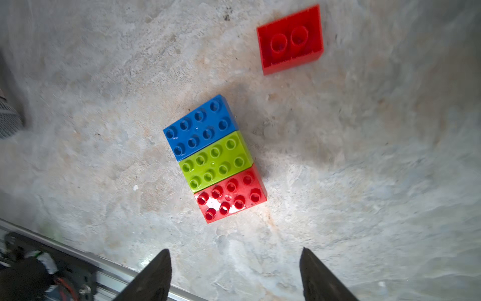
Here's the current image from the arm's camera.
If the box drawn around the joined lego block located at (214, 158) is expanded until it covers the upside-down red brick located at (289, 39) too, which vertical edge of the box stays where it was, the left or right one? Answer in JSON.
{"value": "left"}
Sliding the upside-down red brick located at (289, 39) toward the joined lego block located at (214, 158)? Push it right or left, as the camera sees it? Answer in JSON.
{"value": "left"}
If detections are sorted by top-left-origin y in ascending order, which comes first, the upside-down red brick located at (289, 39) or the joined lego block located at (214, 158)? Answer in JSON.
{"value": "the upside-down red brick"}
